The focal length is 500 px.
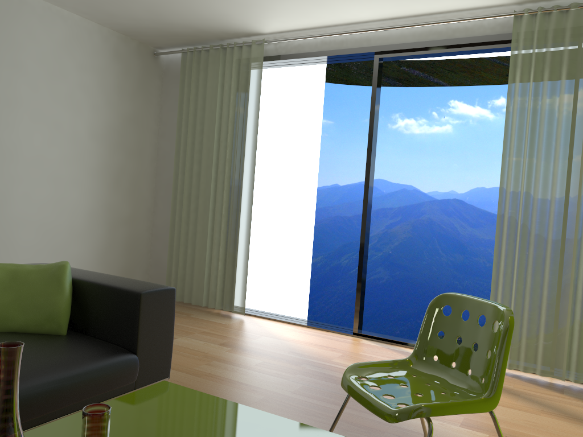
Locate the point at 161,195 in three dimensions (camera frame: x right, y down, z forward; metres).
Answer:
(-1.40, -0.25, 5.44)

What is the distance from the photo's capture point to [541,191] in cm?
352

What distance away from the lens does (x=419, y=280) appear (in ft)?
33.4

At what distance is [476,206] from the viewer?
975cm

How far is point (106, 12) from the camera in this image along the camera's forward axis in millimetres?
4391

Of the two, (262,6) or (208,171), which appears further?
(208,171)

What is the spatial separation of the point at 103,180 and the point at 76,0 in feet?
5.26

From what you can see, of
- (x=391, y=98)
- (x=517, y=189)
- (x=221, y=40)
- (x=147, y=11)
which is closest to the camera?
(x=517, y=189)

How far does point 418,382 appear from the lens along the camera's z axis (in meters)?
2.02

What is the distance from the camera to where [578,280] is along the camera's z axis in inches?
135

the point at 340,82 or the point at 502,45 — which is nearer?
the point at 502,45

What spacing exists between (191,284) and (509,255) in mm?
2975

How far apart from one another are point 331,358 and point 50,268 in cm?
202

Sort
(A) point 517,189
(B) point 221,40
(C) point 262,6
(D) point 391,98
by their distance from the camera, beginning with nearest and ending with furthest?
1. (A) point 517,189
2. (C) point 262,6
3. (B) point 221,40
4. (D) point 391,98

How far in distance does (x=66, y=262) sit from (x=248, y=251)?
7.39ft

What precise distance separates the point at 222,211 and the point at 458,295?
3068 mm

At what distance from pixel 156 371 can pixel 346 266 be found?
325 inches

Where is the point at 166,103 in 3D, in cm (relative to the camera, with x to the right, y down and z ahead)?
(-134, -123, 542)

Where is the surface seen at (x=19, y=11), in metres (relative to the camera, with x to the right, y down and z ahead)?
(-2.18, -1.66, 4.04)

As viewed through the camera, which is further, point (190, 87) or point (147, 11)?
point (190, 87)

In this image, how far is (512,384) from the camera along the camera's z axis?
3.36 m

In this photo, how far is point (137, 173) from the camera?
17.2ft

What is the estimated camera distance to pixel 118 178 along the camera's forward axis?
199 inches
